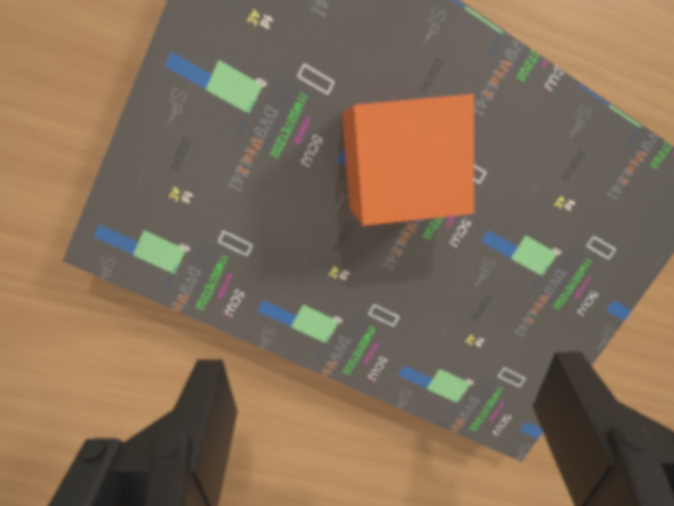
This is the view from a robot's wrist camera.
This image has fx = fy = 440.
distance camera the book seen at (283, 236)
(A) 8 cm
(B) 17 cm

(B)

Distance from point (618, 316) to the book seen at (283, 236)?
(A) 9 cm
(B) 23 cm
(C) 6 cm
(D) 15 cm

(D)

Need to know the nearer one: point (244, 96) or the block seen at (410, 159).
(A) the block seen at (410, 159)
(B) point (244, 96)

(A)

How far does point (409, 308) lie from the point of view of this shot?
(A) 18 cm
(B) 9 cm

(A)

